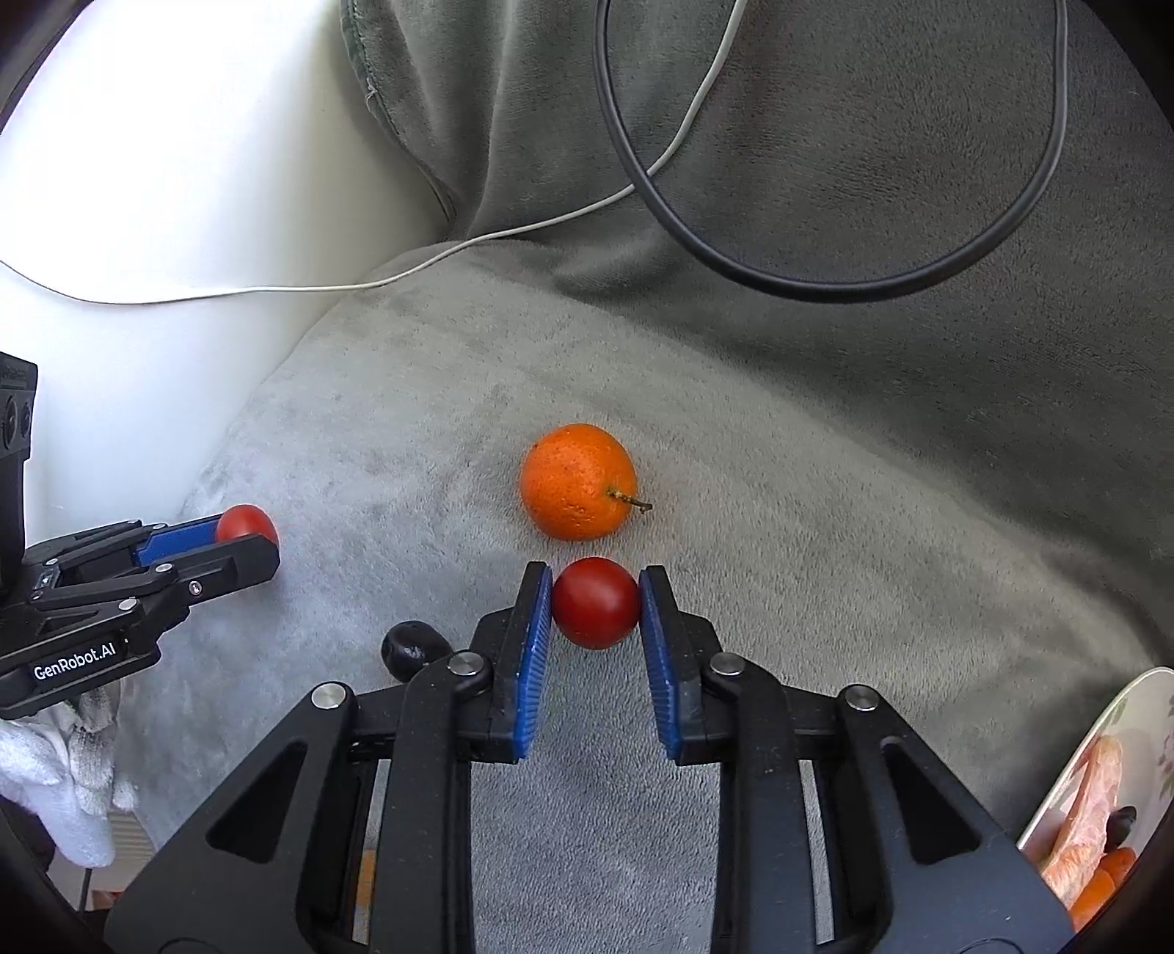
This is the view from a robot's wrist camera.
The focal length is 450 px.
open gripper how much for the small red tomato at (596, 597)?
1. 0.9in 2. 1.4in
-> 1
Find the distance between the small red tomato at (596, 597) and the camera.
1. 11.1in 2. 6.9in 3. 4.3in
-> 3
